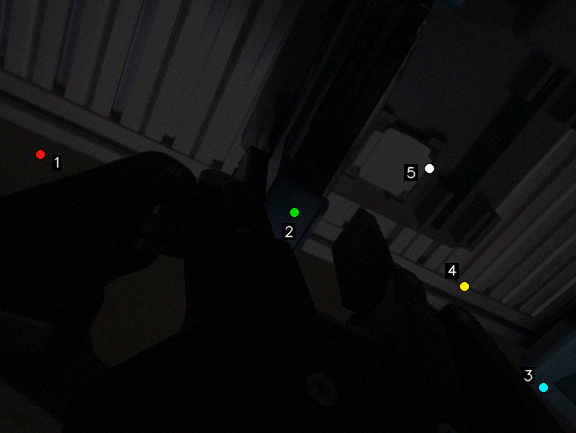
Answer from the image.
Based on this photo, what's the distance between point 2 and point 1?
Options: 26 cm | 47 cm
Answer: 26 cm
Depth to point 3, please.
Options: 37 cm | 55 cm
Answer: 37 cm
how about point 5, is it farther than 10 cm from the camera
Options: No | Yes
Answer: Yes
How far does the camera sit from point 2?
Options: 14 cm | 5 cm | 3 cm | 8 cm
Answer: 14 cm
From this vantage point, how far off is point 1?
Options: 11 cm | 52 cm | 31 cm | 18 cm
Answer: 31 cm
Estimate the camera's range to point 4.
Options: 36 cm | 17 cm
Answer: 36 cm
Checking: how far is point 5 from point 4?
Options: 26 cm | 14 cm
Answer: 14 cm
